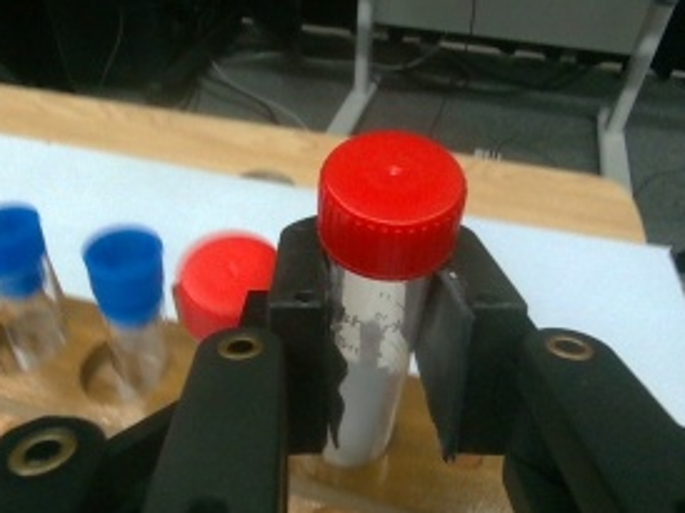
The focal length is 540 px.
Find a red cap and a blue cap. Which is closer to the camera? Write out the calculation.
Red cap: at (381, 203), depth: about 7.3 cm
Blue cap: at (123, 251), depth: about 11.6 cm
Depths: 7.3 < 11.6
Answer: red cap
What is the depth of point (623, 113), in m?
1.466
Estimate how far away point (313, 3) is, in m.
2.059
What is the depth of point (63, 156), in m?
0.365
